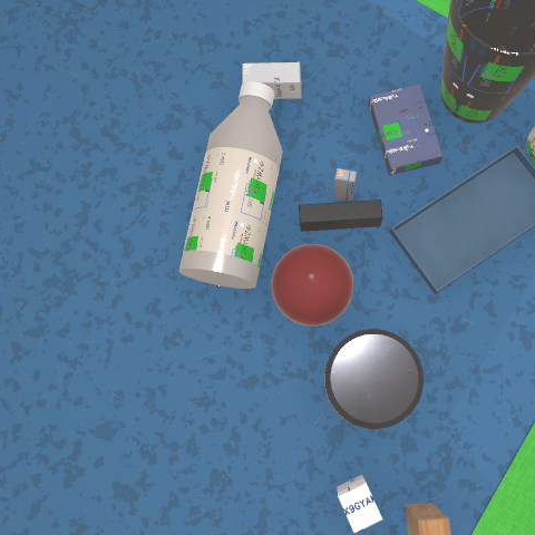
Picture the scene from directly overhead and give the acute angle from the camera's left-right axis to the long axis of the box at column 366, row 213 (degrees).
3 deg

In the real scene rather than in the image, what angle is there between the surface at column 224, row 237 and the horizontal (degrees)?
9 deg

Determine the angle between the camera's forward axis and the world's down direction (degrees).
14 deg

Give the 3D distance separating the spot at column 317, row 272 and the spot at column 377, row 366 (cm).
10 cm

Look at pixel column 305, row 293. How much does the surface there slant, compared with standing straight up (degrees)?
65 deg

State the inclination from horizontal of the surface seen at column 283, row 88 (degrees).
90 deg

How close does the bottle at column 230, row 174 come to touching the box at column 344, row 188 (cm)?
5 cm

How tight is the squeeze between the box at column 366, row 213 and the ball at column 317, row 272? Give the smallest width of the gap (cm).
2 cm

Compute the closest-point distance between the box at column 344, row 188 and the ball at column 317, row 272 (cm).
5 cm

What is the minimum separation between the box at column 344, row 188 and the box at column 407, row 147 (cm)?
4 cm

